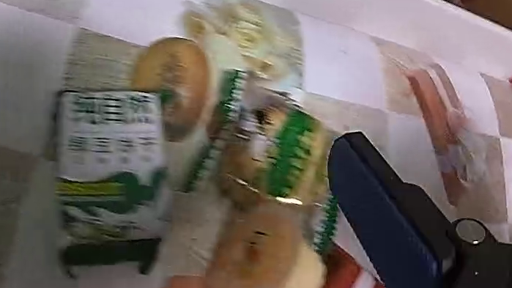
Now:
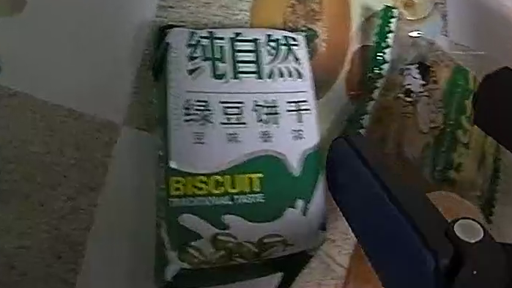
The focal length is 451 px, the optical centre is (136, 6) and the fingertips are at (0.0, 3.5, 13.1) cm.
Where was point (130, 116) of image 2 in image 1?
[43, 151]
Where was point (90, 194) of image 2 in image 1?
[16, 201]
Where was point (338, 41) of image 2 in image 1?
[198, 97]
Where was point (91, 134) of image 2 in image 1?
[16, 162]
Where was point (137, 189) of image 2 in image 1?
[47, 197]
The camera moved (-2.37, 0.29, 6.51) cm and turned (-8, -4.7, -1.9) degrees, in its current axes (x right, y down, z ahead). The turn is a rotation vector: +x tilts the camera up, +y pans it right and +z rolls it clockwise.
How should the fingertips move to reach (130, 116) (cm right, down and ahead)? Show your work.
In image 1: (43, 151)
Lens distortion: too large to triangulate
Depth ≈ 12.4 cm
Right of the camera = (x - centre x) · depth / focal length = (130 - 136) · 12.4 / 451 = -0.2 cm
Down from the camera = (y - centre y) · depth / focal length = (116 - 6) · 12.4 / 451 = 3.0 cm
Offset = (right, down, depth) - fingertips = (-0.2, 3.0, 12.4) - (0.0, 3.5, 13.1) = (-0.2, -0.5, -0.7) cm
Would closing now pinch that exact spot? yes
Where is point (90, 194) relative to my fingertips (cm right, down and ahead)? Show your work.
In image 1: (16, 201)
Lens distortion: too large to triangulate
Depth ≈ 11.2 cm
Right of the camera ≈ -1.2 cm
Down from the camera ≈ 5.0 cm
Offset = (right, down, depth) - fingertips = (-1.2, 5.0, 11.2) - (0.0, 3.5, 13.1) = (-1.2, 1.5, -1.9) cm
Would closing now pinch that exact spot? yes
